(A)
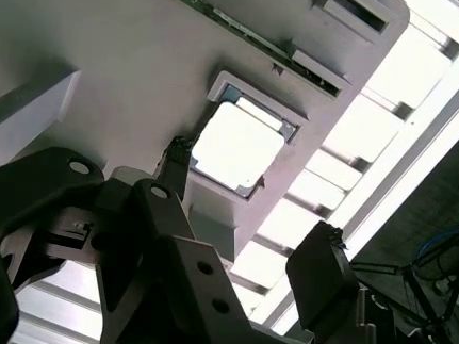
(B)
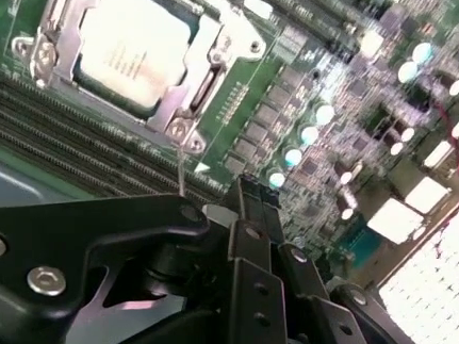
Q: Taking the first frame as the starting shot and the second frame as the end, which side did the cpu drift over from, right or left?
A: Right.
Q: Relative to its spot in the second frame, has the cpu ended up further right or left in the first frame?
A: Right.
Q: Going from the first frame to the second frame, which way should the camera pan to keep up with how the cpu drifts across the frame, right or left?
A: Left.
